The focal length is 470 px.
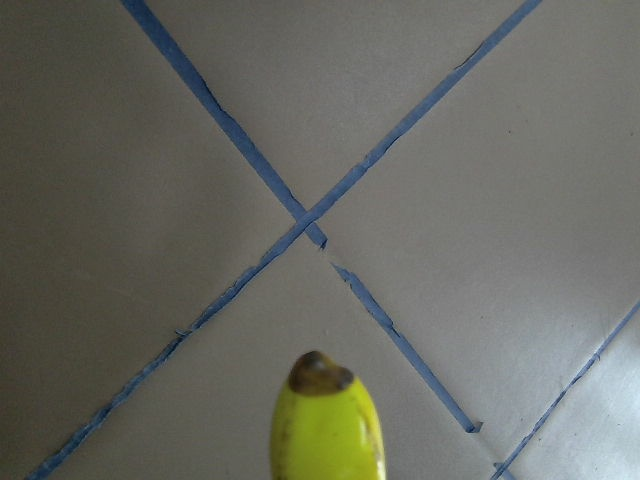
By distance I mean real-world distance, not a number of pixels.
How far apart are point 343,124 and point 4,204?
20.5cm

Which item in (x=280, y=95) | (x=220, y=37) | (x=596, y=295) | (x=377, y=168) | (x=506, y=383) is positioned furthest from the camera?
(x=596, y=295)

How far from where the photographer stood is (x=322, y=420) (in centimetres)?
13.0

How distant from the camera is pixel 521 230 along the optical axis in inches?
16.93

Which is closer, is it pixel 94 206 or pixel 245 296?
pixel 94 206

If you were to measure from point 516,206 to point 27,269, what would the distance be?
377mm

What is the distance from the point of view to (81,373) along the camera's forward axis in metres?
0.281

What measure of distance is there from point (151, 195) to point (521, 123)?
1.000ft

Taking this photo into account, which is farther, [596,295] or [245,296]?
[596,295]

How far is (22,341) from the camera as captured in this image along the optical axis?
0.856 ft

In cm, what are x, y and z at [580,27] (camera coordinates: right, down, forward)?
(22.3, -18.5, 39.7)

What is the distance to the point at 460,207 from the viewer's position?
38.7 cm

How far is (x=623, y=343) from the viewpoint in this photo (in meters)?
0.571

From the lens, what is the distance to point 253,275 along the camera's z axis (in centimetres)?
31.6

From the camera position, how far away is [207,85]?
0.271m

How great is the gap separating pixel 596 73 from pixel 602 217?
0.148 metres

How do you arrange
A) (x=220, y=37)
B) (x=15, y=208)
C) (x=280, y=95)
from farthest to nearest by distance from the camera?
(x=280, y=95), (x=220, y=37), (x=15, y=208)

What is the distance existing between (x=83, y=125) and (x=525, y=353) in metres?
0.448

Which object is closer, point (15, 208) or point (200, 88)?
point (15, 208)

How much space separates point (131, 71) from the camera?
0.824ft

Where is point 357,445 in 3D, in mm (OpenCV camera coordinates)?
(10, 56, 127)

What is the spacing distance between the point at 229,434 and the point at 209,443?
15 mm

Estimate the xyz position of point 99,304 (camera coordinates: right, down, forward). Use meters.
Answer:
(-0.131, 0.037, 0.275)
